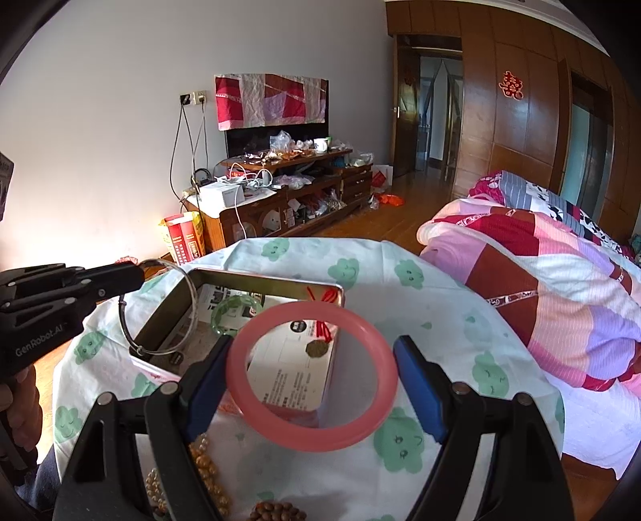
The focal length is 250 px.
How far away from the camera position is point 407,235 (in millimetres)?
1719

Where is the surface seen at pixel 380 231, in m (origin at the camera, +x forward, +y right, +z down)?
(1.751, 0.500, -0.308)

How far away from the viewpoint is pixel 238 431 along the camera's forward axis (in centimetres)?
17.4

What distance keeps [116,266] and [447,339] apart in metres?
0.317

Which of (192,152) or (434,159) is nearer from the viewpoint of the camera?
(192,152)

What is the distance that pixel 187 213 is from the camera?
4.205ft

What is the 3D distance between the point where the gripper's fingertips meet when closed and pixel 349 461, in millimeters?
120

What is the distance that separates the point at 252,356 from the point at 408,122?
142.27 inches

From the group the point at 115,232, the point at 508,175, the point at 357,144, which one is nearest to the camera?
the point at 115,232

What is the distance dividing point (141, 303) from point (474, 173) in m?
3.124

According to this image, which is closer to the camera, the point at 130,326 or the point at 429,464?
the point at 429,464

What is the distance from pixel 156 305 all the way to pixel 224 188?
0.916m

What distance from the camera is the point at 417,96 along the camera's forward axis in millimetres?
2670

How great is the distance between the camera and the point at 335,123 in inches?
74.65

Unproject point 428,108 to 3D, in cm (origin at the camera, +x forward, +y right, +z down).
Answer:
(318.7, 200.5, -283.4)

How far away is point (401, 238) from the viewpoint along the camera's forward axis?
167.0 centimetres

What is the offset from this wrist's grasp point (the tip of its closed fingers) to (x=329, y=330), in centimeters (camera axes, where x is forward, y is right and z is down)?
(13.1, 1.8, 2.6)

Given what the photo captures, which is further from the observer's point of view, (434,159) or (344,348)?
(434,159)

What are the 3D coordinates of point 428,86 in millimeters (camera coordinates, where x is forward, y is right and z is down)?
(2859, 1915, -3092)

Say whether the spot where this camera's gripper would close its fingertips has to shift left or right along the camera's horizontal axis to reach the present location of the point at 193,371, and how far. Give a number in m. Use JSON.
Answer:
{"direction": "left", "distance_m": 0.045}

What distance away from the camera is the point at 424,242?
30.98 inches

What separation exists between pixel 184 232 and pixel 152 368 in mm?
1197

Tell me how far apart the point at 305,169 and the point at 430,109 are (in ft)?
11.134

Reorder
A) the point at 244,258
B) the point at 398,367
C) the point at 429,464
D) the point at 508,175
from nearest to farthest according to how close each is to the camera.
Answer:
the point at 398,367, the point at 429,464, the point at 244,258, the point at 508,175

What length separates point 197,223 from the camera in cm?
122.0

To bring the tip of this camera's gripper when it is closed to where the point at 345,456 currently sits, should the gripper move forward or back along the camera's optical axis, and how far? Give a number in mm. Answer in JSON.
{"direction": "forward", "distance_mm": 27}

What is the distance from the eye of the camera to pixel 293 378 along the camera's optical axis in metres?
0.221
